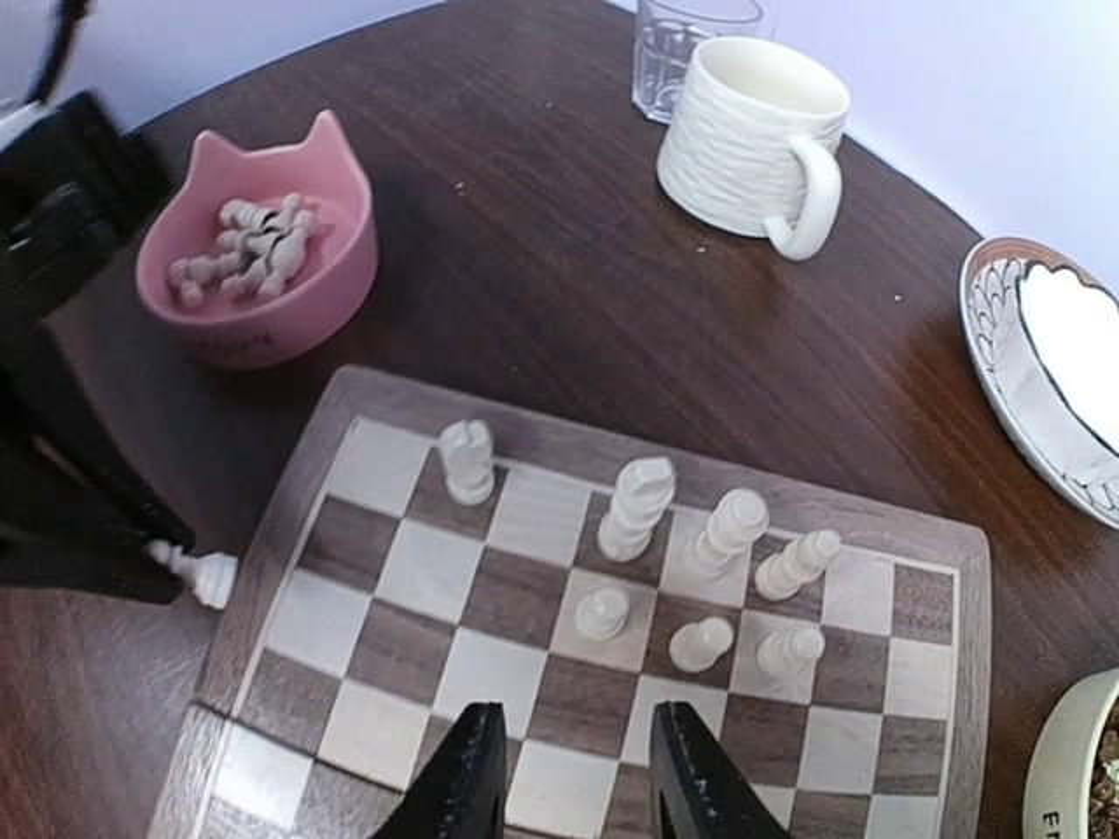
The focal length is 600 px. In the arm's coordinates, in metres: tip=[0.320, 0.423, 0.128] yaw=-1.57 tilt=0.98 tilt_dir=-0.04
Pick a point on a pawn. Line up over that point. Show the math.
Pawn: at (696, 645)
Spot straight below the gripper: (560, 740)
Offset right in the picture ≈ 0.040 m
Offset up in the picture ≈ 0.027 m
Picture right, in the arm's axes = (cos(yaw), sin(yaw)) = (cos(-1.57), sin(-1.57)) = (0.001, -1.000)
Picture up, in the arm's axes = (-sin(yaw), cos(yaw)) = (1.000, 0.001)
Move = offset right × picture right + offset up × picture up = 0.040 × (0.001, -1.000) + 0.027 × (1.000, 0.001) = (0.027, -0.040) m
New position = tip + move = (0.320, 0.423) + (0.027, -0.040) = (0.347, 0.383) m
Length of the move = √(0.027² + (-0.040)²) = 0.048 m
Lined up to begin with (within 0.02 m)? 0.048 ≥ 0.02, so no
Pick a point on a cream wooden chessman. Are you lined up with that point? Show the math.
Cream wooden chessman: at (806, 558)
Spot straight below the gripper: (560, 740)
Offset right in the picture ≈ 0.073 m
Offset up in the picture ≈ 0.048 m
Picture right, in the arm's axes = (cos(yaw), sin(yaw)) = (cos(-1.57), sin(-1.57)) = (0.001, -1.000)
Picture up, in the arm's axes = (-sin(yaw), cos(yaw)) = (1.000, 0.001)
Move = offset right × picture right + offset up × picture up = 0.073 × (0.001, -1.000) + 0.048 × (1.000, 0.001) = (0.048, -0.073) m
New position = tip + move = (0.320, 0.423) + (0.048, -0.073) = (0.368, 0.350) m
Length of the move = √(0.048² + (-0.073)²) = 0.087 m
Lined up (within 0.02 m)? 0.087 ≥ 0.02, so no
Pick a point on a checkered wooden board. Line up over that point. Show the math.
Checkered wooden board: at (417, 607)
Spot straight below the gripper: (560, 740)
Offset right in the picture ≈ -0.048 m
Offset up in the picture ≈ 0.042 m
Picture right, in the arm's axes = (cos(yaw), sin(yaw)) = (cos(-1.57), sin(-1.57)) = (0.001, -1.000)
Picture up, in the arm's axes = (-sin(yaw), cos(yaw)) = (1.000, 0.001)
Move = offset right × picture right + offset up × picture up = -0.048 × (0.001, -1.000) + 0.042 × (1.000, 0.001) = (0.042, 0.048) m
New position = tip + move = (0.320, 0.423) + (0.042, 0.048) = (0.362, 0.471) m
Length of the move = √(0.042² + 0.048²) = 0.064 m
Lined up to begin with (within 0.02 m)? 0.064 ≥ 0.02, so no
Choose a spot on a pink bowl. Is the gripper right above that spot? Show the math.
Pink bowl: at (228, 332)
Spot straight below the gripper: (560, 740)
Offset right in the picture ≈ -0.145 m
Offset up in the picture ≈ 0.148 m
Picture right, in the arm's axes = (cos(yaw), sin(yaw)) = (cos(-1.57), sin(-1.57)) = (0.001, -1.000)
Picture up, in the arm's axes = (-sin(yaw), cos(yaw)) = (1.000, 0.001)
Move = offset right × picture right + offset up × picture up = -0.145 × (0.001, -1.000) + 0.148 × (1.000, 0.001) = (0.148, 0.145) m
New position = tip + move = (0.320, 0.423) + (0.148, 0.145) = (0.468, 0.568) m
Length of the move = √(0.148² + 0.145²) = 0.207 m
Lined up (within 0.02 m)? 0.207 ≥ 0.02, so no
